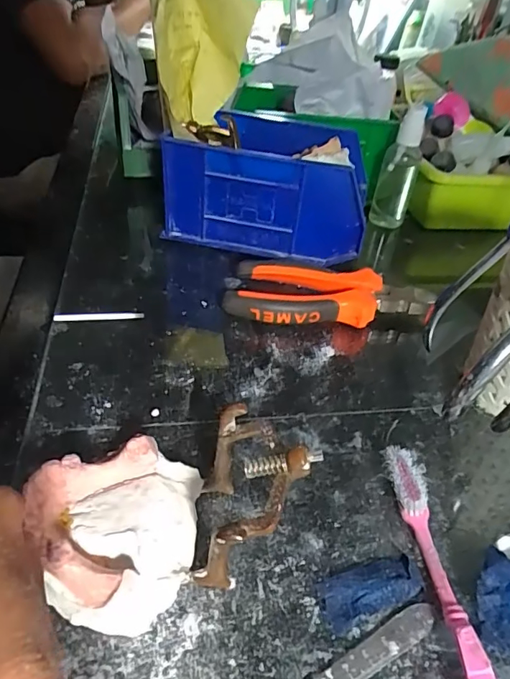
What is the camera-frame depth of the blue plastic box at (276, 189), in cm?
43.2
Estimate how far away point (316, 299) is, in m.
0.354
